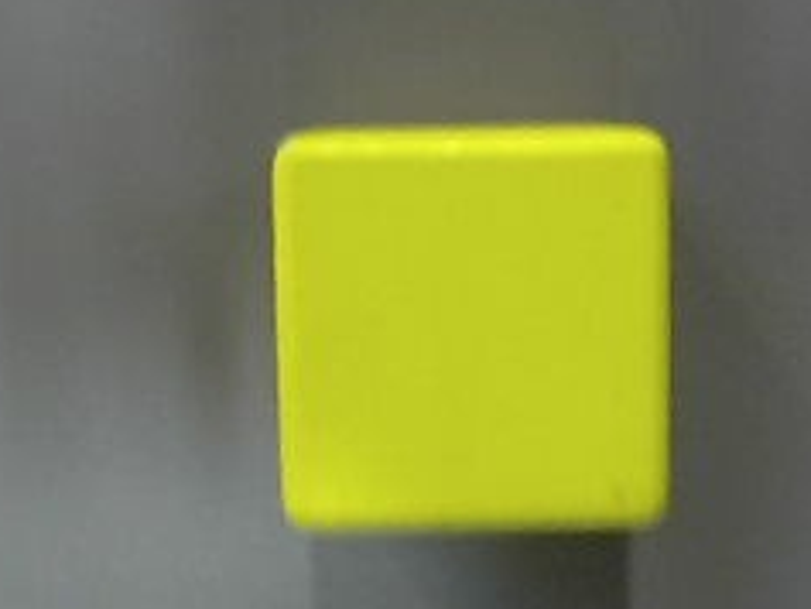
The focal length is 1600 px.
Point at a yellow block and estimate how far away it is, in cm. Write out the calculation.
Location: (470, 326)
Endpoints: (472, 124), (472, 532)
Span in the image = 532 - 124 = 408 px
Physical span: about 5.1 cm
Distance = focal length * physical span / span in the image = 1600 * 5.1 / 408 = 20.0 cm
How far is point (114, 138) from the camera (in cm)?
24.3
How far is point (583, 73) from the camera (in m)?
0.24
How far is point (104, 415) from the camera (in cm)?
25.0
